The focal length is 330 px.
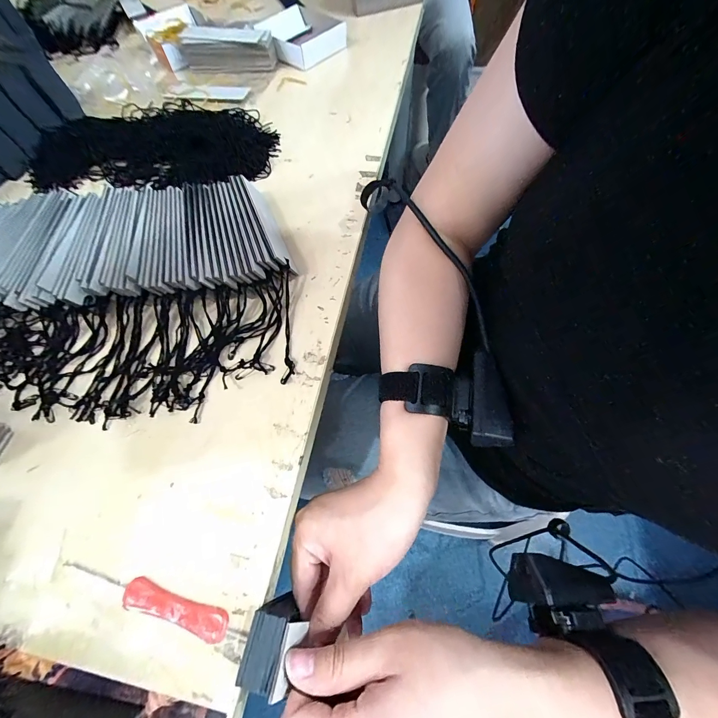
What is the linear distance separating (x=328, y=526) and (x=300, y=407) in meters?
0.08

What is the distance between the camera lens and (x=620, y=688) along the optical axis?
0.17 m

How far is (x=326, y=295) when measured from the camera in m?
0.30

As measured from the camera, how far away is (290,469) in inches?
8.90

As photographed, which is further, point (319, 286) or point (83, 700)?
point (319, 286)

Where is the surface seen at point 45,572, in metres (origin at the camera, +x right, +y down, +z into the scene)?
(-0.196, 0.133, 0.204)

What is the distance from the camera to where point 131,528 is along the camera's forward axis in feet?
0.70

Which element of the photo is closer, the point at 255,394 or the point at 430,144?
the point at 255,394

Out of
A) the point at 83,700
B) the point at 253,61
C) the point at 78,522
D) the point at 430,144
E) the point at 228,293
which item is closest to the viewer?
the point at 83,700

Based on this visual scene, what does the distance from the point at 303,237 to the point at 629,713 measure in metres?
0.40

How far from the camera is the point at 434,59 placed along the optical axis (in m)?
0.99

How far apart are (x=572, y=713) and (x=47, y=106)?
2.375ft

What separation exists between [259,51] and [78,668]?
67.7 cm

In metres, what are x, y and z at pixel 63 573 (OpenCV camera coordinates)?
(-0.184, 0.133, 0.204)

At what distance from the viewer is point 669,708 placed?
169 millimetres

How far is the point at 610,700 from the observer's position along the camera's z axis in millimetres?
170

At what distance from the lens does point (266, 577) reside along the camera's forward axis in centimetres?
19.7

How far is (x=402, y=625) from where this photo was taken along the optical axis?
0.599 ft

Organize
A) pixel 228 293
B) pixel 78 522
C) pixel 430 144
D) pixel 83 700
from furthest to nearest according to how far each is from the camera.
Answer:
pixel 430 144, pixel 228 293, pixel 78 522, pixel 83 700

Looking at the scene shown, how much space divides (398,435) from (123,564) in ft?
0.62

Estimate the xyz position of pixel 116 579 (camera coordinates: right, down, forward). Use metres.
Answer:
(-0.148, 0.135, 0.200)

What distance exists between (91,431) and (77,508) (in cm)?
5.3

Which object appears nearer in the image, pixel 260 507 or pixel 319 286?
pixel 260 507
